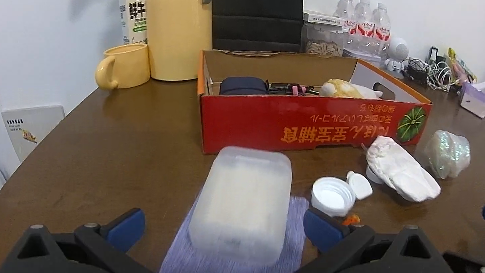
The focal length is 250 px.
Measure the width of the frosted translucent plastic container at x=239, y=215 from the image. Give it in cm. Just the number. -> 6.2
